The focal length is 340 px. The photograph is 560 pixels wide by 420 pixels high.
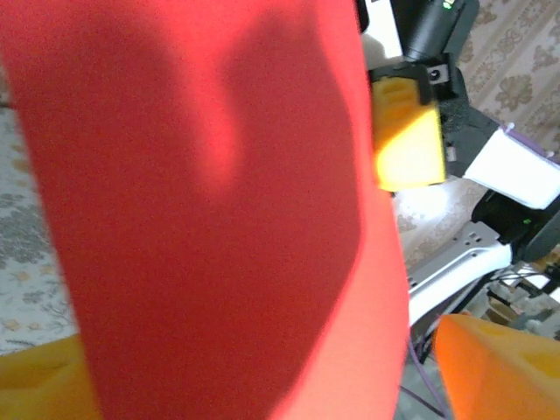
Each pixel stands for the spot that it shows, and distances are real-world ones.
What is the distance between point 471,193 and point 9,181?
81.6 cm

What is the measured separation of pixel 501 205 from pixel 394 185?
0.41m

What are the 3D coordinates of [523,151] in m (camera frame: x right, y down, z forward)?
(0.248, -0.061, 0.348)

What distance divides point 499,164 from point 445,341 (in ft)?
1.05

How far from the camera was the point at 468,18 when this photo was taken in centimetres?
24.8

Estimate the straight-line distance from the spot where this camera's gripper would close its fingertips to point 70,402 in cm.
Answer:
5.2

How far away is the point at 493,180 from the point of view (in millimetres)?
355

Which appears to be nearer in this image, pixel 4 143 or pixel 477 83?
pixel 4 143

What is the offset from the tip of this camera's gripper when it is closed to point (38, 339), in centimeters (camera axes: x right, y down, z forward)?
(-24.8, 9.5, 24.5)

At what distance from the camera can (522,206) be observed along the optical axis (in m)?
0.44

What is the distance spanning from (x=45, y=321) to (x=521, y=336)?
42.6 cm

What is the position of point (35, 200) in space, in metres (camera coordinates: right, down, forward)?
(-0.364, -0.014, 0.496)

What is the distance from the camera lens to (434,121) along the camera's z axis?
0.13 metres

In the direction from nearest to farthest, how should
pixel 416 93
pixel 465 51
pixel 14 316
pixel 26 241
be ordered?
pixel 416 93, pixel 14 316, pixel 26 241, pixel 465 51

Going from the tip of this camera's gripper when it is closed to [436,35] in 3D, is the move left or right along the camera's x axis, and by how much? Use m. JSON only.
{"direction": "right", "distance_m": 0.107}

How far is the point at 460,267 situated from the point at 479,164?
152 mm

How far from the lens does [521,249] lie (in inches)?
16.73

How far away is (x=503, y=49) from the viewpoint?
2.170ft

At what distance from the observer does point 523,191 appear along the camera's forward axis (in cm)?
38.1

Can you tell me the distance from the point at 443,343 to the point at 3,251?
0.48 meters

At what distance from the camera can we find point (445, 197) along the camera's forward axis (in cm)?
69.5

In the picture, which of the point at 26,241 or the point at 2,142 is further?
the point at 2,142

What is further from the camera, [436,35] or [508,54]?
[508,54]

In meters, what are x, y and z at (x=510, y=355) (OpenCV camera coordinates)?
(0.046, 0.029, 0.068)

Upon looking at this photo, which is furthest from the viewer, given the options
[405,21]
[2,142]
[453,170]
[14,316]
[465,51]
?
[465,51]

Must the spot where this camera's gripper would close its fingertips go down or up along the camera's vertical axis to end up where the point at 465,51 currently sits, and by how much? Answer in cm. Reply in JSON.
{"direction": "up", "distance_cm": 34.4}

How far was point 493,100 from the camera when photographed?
691mm
